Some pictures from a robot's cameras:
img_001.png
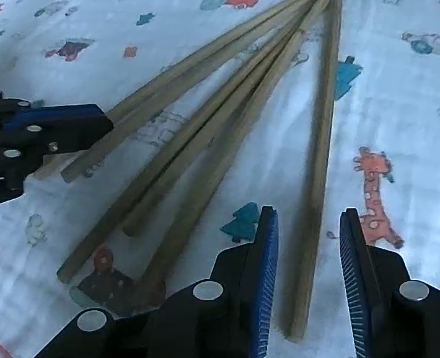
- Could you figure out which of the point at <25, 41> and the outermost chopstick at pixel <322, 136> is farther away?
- The point at <25, 41>
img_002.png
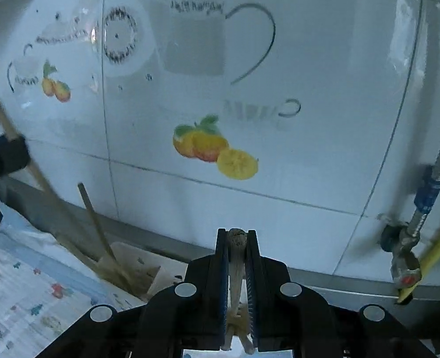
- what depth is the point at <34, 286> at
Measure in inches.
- 15.0 inches
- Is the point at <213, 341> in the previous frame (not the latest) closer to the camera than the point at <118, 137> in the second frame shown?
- Yes
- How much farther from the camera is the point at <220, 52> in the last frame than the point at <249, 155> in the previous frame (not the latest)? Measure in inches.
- 2.6 inches
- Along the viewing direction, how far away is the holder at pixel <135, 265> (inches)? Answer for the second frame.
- 13.2 inches
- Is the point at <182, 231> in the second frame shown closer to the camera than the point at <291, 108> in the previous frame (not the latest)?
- No
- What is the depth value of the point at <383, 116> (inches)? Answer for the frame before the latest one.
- 6.6 inches
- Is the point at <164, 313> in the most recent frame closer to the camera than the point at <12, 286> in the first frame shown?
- Yes
